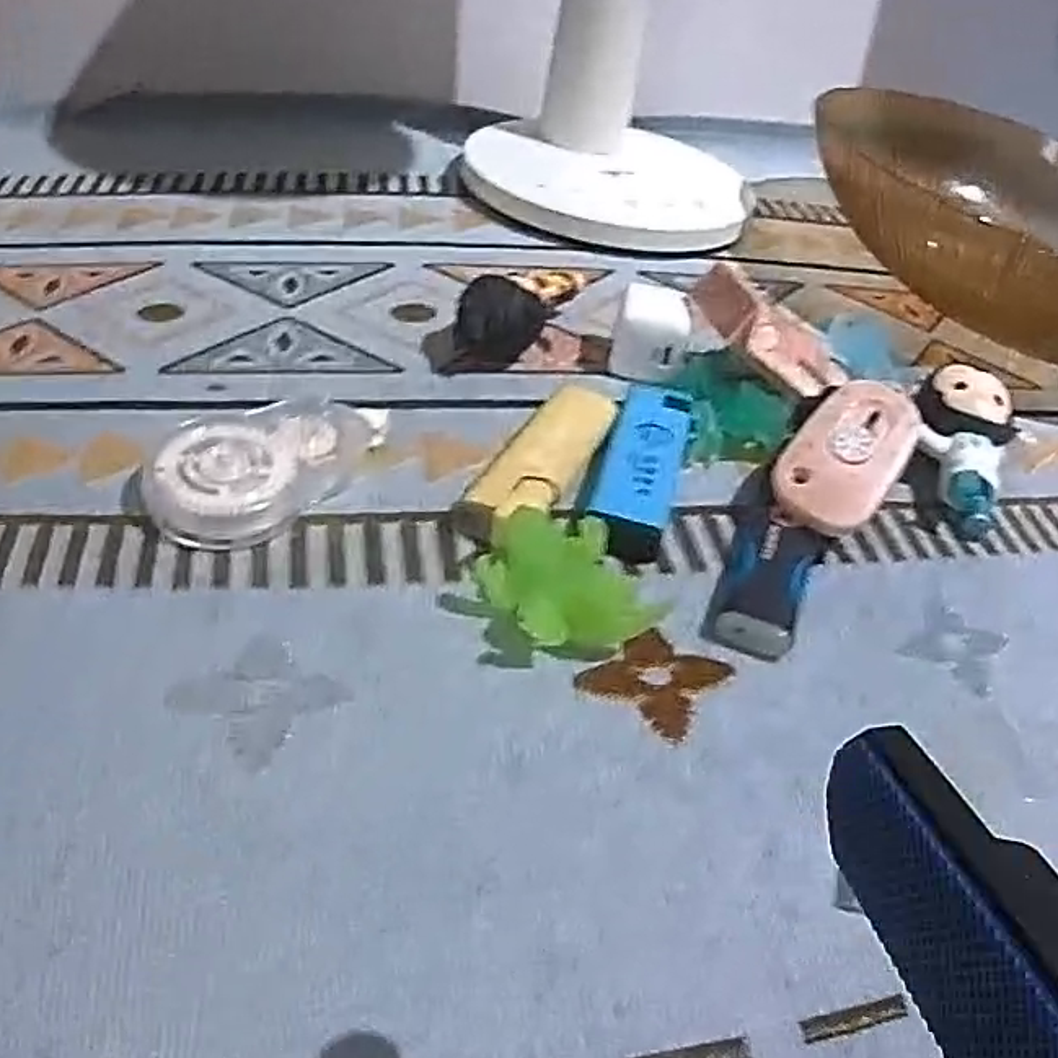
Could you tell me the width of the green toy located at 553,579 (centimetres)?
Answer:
4.5 cm
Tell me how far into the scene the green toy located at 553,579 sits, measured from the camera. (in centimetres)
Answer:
25.4 cm
